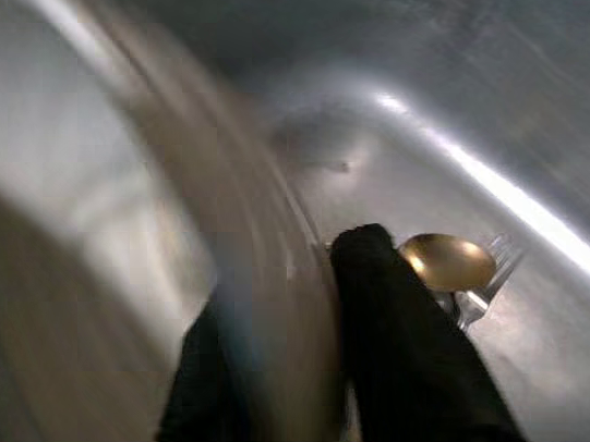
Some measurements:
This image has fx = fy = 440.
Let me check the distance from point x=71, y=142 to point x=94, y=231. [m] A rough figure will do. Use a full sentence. The actual distance between point x=71, y=142 and point x=94, y=231 is close to 0.04 m.
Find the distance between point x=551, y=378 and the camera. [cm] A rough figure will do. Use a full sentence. In camera coordinates, point x=551, y=378 has a depth of 27 cm.
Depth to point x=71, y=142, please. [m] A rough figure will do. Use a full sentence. Point x=71, y=142 sits 0.15 m from the camera.
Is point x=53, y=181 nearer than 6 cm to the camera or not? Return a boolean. false
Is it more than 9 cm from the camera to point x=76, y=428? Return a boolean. true
